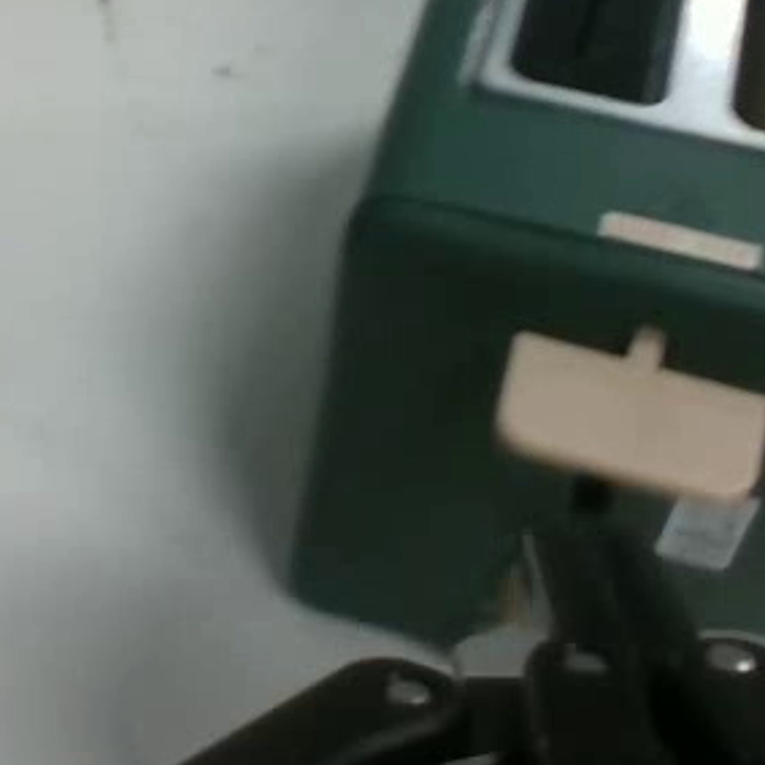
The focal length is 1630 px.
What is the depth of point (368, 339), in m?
0.333
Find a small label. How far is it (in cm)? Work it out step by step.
Location: (704, 533)
Endpoints: (670, 511), (742, 542)
Apparent span = sqrt((742 - 670)^2 + (542 - 511)^2) = 78 px
Physical span: about 1.7 cm
Depth = focal length * physical span / apparent span = 1630 * 1.7 / 78 = 35.5 cm
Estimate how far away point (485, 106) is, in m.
0.328
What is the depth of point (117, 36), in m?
0.554
